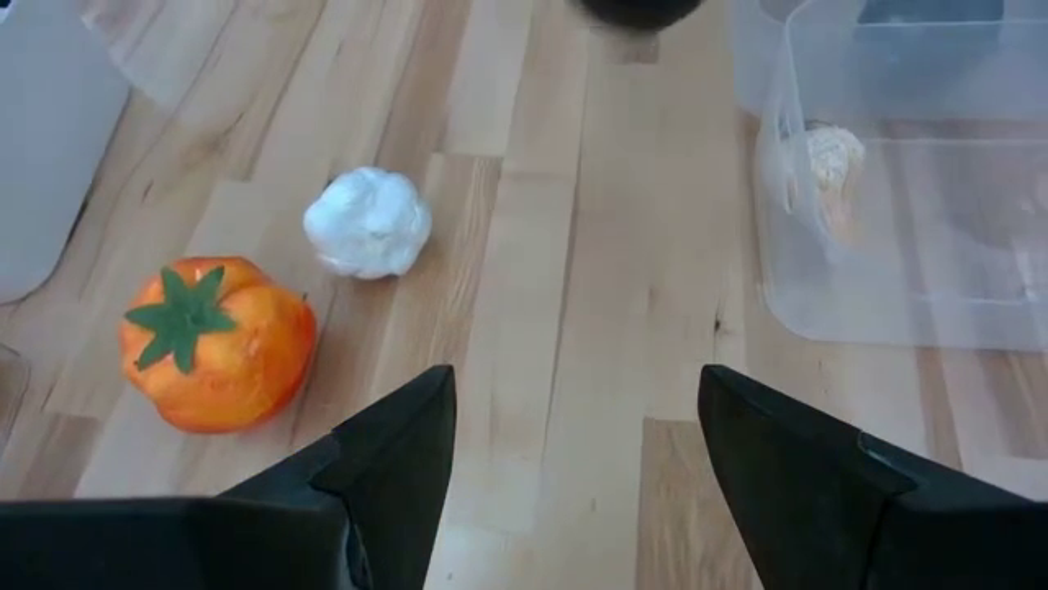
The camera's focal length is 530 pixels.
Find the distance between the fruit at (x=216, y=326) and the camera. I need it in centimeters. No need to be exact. 21
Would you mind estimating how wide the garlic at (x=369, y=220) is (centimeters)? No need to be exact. 6
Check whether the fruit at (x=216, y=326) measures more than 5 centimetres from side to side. Yes
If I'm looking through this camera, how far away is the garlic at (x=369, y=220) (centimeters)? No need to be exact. 25
